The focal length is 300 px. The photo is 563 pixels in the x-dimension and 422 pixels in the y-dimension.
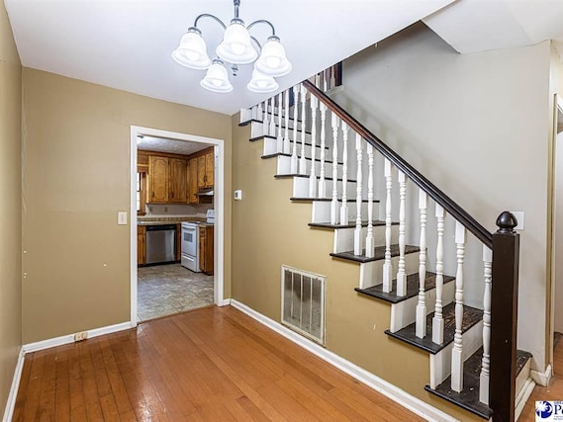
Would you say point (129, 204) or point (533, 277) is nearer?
point (533, 277)

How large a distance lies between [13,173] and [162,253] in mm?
4107

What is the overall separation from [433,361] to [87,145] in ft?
10.3

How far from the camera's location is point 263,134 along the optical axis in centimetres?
311

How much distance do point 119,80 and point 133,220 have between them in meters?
1.29

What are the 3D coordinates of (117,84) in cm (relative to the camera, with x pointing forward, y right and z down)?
(271, -151, -116)

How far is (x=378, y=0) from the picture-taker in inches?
62.2

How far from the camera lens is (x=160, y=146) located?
5516 mm

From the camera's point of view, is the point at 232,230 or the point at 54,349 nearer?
the point at 54,349

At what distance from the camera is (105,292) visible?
2.76 meters

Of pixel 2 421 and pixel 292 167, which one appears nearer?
pixel 2 421

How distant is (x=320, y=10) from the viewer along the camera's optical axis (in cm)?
168

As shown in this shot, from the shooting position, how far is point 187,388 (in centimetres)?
195

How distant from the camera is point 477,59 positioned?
2202 millimetres

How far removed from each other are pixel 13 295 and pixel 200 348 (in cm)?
138

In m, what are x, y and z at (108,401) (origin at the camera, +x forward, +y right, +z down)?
(1.82, -1.07, 1.18)

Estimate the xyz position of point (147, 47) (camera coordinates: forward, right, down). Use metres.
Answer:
(2.08, -0.94, -1.15)

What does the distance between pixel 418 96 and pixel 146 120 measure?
101 inches

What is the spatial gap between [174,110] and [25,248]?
6.02 ft

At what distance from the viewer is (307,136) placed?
3.44 metres

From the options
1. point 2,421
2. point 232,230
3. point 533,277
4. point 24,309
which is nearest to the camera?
point 2,421

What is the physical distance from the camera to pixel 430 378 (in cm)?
167

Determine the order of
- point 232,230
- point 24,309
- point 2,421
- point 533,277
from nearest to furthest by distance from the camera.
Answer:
point 2,421 → point 533,277 → point 24,309 → point 232,230
